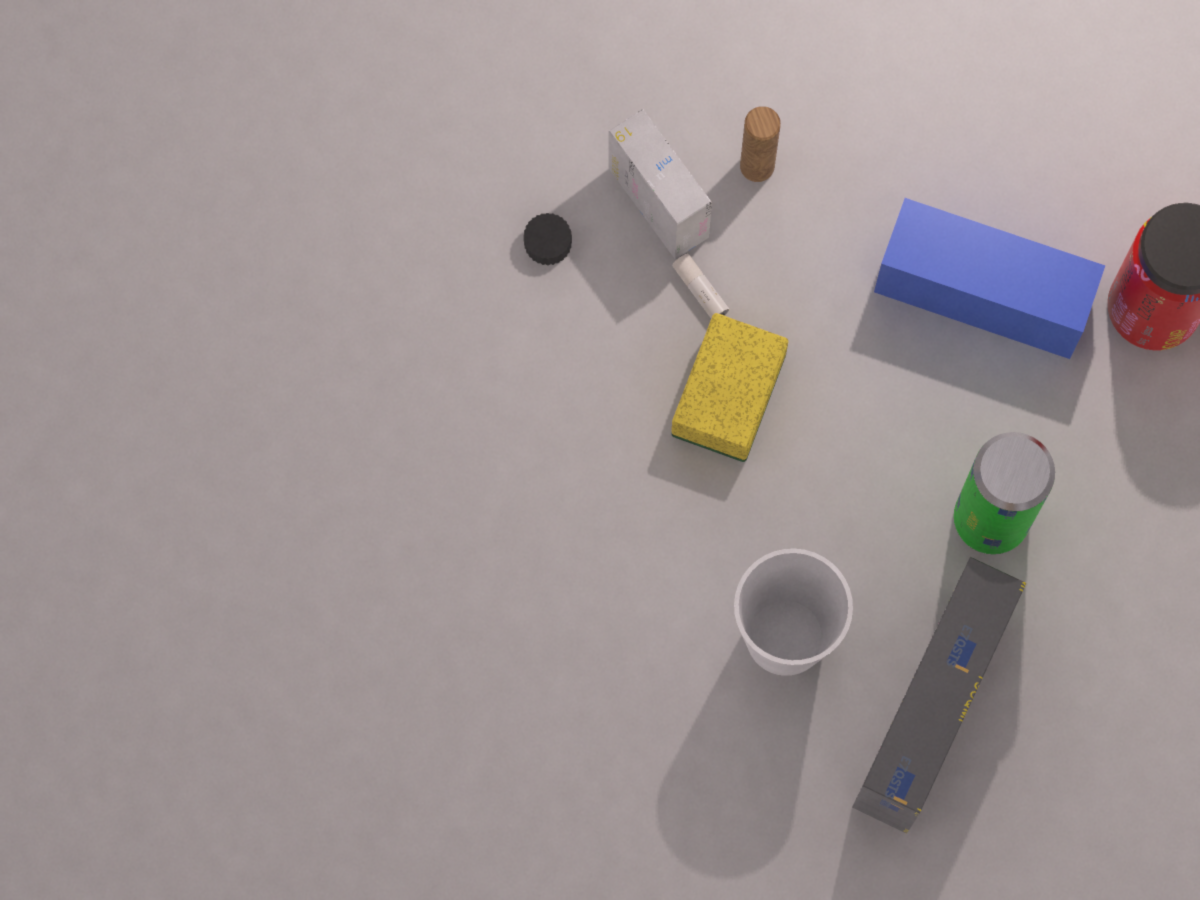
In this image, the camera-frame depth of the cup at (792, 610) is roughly 2.12 metres.
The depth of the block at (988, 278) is 2.12 metres.
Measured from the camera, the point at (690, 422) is 2.13 metres away.
